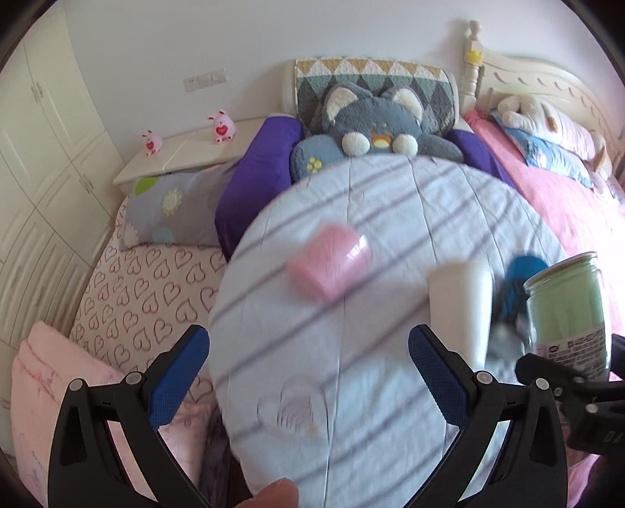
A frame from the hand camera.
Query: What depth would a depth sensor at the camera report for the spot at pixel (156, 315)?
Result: The distance from the camera to the spot at pixel (156, 315) is 72.8 cm.
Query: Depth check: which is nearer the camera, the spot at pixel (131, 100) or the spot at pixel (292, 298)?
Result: Of the spot at pixel (292, 298) and the spot at pixel (131, 100), the one nearer the lens is the spot at pixel (292, 298).
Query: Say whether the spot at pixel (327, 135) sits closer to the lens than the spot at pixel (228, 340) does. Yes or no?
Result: no
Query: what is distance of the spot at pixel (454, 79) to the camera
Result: The distance from the camera to the spot at pixel (454, 79) is 67.6 cm.
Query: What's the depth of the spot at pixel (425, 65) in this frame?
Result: The distance between the lens and the spot at pixel (425, 65) is 68.8 cm.
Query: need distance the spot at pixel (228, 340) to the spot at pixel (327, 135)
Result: Going straight from the spot at pixel (228, 340) to the spot at pixel (327, 135) covers 77.9 cm.
